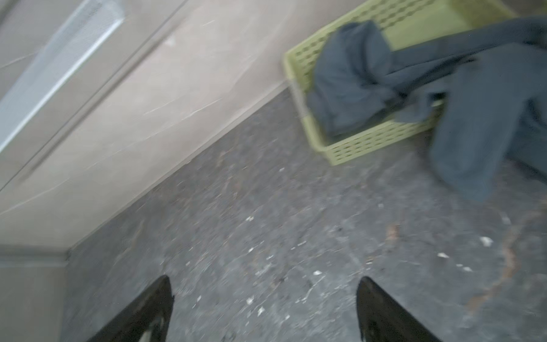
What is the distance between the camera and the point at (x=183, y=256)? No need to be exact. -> 43cm
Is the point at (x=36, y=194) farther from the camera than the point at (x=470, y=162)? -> Yes
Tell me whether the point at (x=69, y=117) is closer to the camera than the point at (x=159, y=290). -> No
